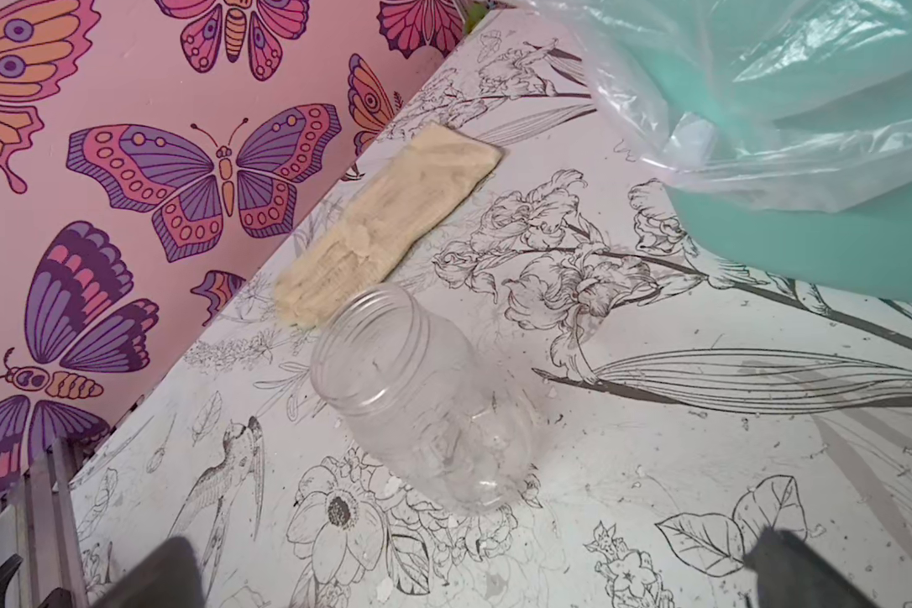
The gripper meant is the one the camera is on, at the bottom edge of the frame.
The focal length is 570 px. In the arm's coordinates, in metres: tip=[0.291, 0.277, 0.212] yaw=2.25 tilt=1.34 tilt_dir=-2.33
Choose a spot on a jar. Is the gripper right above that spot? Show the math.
Jar: pixel (435, 408)
Where the gripper would land: below the picture
Error right in the picture ≈ -0.079 m
Error up in the picture ≈ 0.114 m
Picture right, in the arm's axes = (cos(yaw), sin(yaw)) = (cos(2.25), sin(2.25)) = (-0.628, 0.778)
Picture up, in the arm's axes = (-sin(yaw), cos(yaw)) = (-0.778, -0.628)
Move = error right × picture right + error up × picture up = -0.079 × (-0.628, 0.778) + 0.114 × (-0.778, -0.628) = (-0.039, -0.133) m
Target = tip + move = (0.291, 0.277) + (-0.039, -0.133) = (0.252, 0.144) m
Distance to move = √((-0.039)² + (-0.133)²) = 0.139 m
Lined up (within 0.02 m)? 0.139 ≥ 0.02, so no
